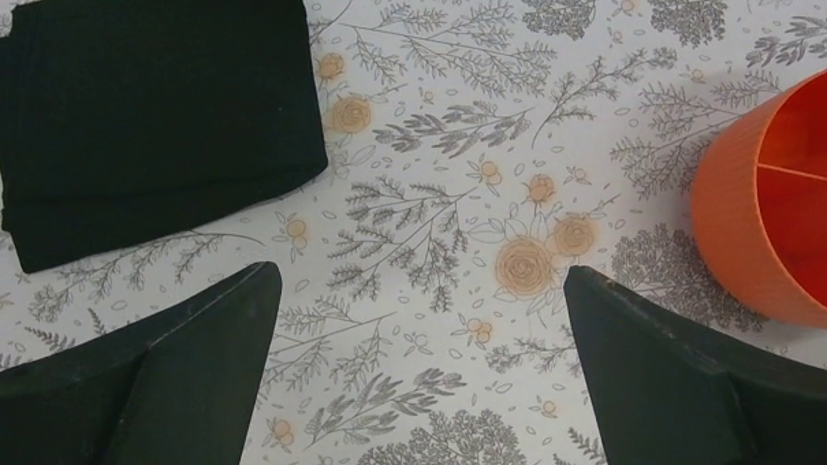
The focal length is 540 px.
Distance, please: fingertips to the black cloth at x=159, y=104.
(1) 29.1 centimeters (2) 17.7 centimeters
1
